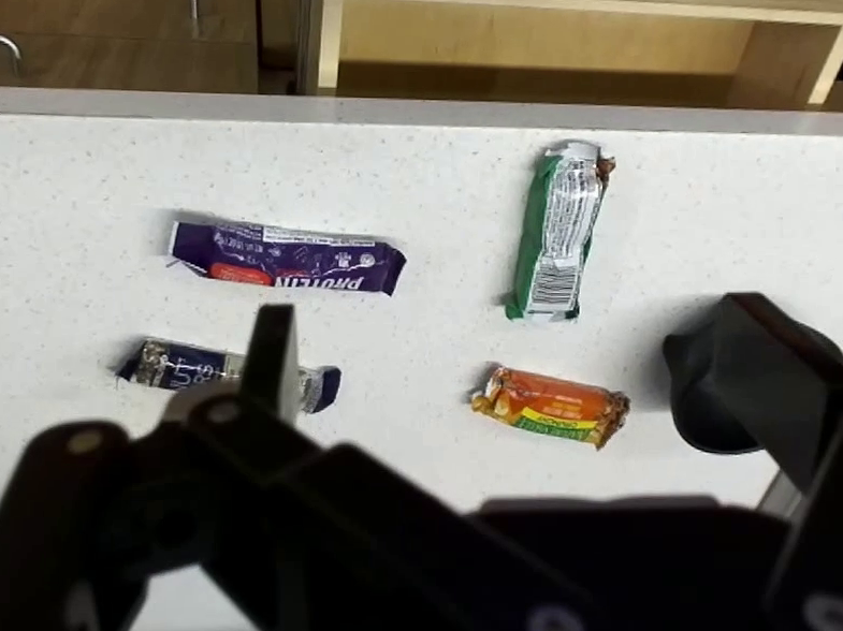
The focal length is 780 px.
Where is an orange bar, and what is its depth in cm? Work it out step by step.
Location: (552, 404)
Endpoints: (541, 433), (556, 378)
Span in the image = √((556 − 541)² + (433 − 378)²) = 57 px
True span ≈ 4.4 cm
Depth = focal length × true span ÷ span in the image = 780 × 4.4 ÷ 57 = 60.2 cm
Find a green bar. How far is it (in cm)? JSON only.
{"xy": [557, 230], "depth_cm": 49.4}
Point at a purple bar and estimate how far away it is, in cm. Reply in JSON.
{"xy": [289, 260], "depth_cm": 48.4}
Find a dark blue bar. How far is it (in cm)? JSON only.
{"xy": [182, 365], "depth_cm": 53.6}
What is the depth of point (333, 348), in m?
0.562
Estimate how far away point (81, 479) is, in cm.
9.9
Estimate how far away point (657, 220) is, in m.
0.530
